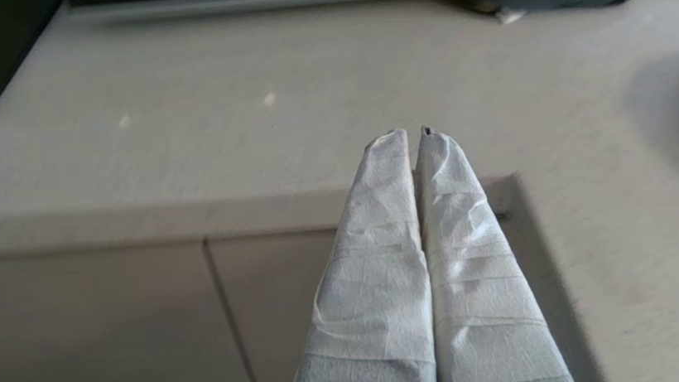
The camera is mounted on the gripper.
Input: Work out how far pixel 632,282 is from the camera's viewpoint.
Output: Approximately 288 millimetres
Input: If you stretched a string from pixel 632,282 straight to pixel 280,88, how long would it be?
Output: Approximately 285 millimetres
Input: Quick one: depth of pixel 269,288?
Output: Approximately 413 millimetres
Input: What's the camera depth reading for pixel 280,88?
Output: Approximately 429 millimetres
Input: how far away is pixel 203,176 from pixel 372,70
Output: Approximately 164 millimetres
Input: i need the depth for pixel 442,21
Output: Approximately 477 millimetres
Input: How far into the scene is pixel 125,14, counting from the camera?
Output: Approximately 464 millimetres
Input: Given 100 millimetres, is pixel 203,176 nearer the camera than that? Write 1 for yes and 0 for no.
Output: 0
